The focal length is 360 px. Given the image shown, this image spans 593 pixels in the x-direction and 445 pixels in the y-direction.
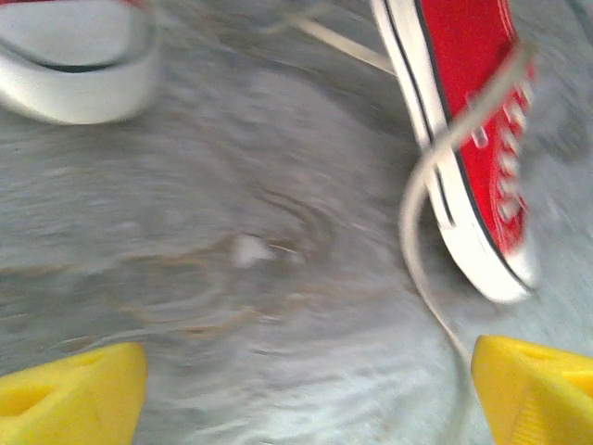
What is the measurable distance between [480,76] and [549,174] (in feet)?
0.729

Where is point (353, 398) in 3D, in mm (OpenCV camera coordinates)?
(30, 100, 206)

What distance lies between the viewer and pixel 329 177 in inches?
9.79

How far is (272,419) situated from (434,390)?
4.25 inches

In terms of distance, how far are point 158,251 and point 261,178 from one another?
2.98 inches

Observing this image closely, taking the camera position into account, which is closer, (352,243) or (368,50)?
(352,243)

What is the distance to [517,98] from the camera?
20.8 centimetres

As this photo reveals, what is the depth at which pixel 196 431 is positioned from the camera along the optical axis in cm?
17.0

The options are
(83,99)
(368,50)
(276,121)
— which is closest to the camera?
(83,99)

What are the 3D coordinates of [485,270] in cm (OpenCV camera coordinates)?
(12.1, 3.1, 23.9)

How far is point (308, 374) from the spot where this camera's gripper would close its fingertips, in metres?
0.117

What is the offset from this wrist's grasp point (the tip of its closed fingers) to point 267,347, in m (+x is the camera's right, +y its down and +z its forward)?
(-0.019, 0.032, 0.102)

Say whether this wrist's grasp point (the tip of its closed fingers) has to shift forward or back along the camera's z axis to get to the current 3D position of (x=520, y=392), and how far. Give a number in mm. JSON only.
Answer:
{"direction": "back", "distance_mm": 19}

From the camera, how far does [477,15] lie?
0.196 metres

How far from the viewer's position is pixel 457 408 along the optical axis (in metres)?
0.231

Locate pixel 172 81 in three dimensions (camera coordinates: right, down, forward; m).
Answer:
(-0.079, -0.088, 0.224)

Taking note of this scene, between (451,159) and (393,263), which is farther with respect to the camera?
(393,263)

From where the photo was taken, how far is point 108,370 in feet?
0.256

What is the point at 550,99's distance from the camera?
413mm

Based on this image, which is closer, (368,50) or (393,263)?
(393,263)

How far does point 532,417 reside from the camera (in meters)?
0.071

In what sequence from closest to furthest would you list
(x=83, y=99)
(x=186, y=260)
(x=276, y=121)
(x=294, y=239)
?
1. (x=83, y=99)
2. (x=186, y=260)
3. (x=294, y=239)
4. (x=276, y=121)

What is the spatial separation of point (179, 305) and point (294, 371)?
71 mm

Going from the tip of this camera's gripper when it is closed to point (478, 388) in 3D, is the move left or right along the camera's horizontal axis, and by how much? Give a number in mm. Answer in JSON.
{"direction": "right", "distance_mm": 44}

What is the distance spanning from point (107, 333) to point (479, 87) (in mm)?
231

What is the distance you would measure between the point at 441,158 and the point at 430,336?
117 mm

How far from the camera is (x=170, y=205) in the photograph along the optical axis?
19.9 centimetres
